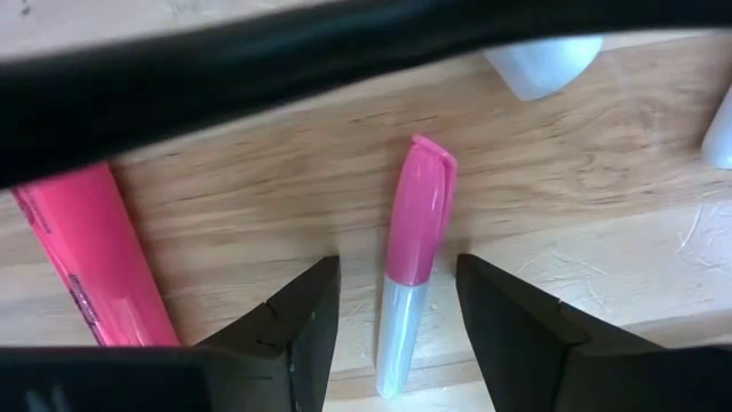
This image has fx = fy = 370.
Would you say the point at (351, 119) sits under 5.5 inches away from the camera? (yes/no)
yes
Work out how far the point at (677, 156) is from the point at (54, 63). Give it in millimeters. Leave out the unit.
149
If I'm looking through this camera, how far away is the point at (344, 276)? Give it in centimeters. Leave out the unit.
10.8
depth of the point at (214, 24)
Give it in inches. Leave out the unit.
3.0
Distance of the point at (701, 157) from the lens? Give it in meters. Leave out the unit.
0.097
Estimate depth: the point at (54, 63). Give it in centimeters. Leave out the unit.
7.5
